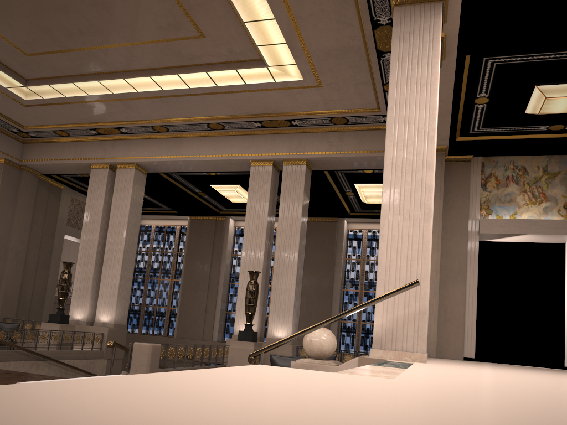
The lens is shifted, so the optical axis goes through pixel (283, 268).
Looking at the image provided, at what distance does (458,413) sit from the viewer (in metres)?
1.38

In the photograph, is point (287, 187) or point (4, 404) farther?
point (287, 187)

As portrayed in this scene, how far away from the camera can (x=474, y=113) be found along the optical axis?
11.0 m

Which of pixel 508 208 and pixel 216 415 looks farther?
pixel 508 208

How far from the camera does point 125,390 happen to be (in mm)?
1225

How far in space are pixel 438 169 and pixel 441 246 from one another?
199 centimetres

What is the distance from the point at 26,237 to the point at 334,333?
12.2 m

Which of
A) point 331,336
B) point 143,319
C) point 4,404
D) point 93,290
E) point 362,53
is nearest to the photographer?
point 4,404

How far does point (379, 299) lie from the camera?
6.04 meters

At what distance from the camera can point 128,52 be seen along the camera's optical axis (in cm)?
1148

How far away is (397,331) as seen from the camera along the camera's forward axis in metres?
6.56

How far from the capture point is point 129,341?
2235cm

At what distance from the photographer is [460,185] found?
42.5 ft

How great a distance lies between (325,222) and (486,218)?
29.6 ft

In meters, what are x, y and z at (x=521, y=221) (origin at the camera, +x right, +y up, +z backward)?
(6.00, 1.18, -12.28)

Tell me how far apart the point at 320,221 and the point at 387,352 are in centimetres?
1475

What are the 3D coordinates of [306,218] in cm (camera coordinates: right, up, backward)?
(69, 149, -1463)

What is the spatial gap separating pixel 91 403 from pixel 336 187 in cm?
1663

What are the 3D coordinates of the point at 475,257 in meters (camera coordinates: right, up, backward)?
(4.96, 0.29, -12.58)

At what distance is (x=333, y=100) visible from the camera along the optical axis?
1263cm

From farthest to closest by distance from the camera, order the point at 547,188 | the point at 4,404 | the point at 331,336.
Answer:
1. the point at 547,188
2. the point at 331,336
3. the point at 4,404

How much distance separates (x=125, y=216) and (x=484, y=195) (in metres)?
10.8

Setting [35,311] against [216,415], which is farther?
[35,311]
